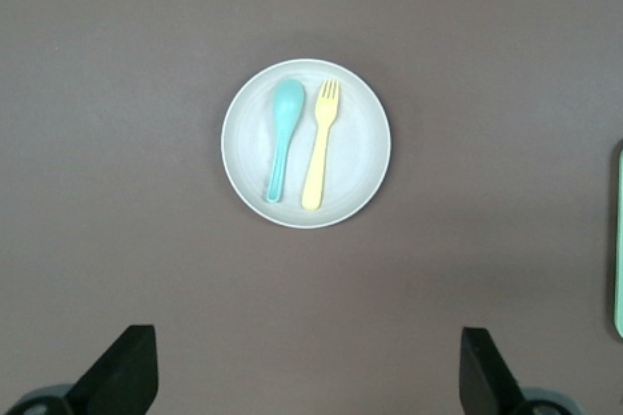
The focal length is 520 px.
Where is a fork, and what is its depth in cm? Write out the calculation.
Location: (329, 93)
Edges: (308, 209), (331, 78)
Apparent size = √((331 − 308)² + (209 − 78)²) = 133 px
True size ≈ 15.9 cm
Depth = focal length × true size ÷ apparent size = 520 × 15.9 ÷ 133 = 62.2 cm
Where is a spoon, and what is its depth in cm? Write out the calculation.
Location: (288, 101)
Edges: (282, 190), (290, 78)
Apparent size = √((290 − 282)² + (190 − 78)²) = 112 px
True size ≈ 13.3 cm
Depth = focal length × true size ÷ apparent size = 520 × 13.3 ÷ 112 = 61.8 cm
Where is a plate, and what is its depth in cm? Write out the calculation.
Location: (358, 141)
Edges: (221, 143), (390, 143)
Apparent size = 390 − 221 = 169 px
True size ≈ 20.0 cm
Depth = focal length × true size ÷ apparent size = 520 × 20.0 ÷ 169 = 61.5 cm
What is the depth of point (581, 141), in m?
0.632
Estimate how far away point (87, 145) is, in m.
0.618
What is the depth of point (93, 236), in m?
0.623
